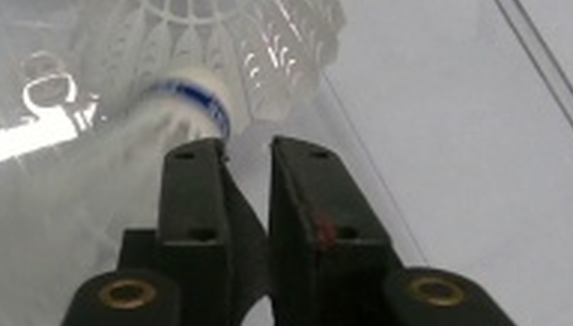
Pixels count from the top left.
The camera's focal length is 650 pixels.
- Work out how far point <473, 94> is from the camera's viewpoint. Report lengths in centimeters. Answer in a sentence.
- It's 21.7 centimetres away.
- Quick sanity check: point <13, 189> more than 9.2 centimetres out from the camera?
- Yes.
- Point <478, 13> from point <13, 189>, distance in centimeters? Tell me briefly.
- Just about 15.9 centimetres.
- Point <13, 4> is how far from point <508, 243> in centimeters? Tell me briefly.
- About 16.3 centimetres.
